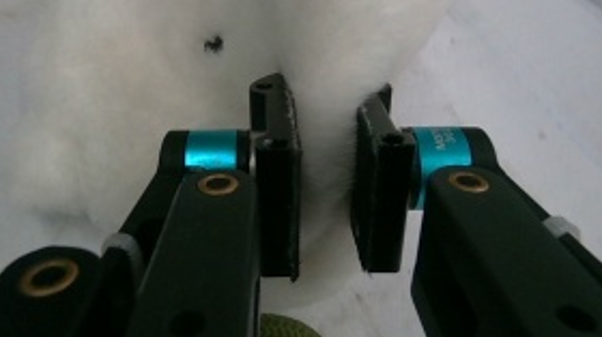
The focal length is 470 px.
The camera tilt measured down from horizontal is 59°.
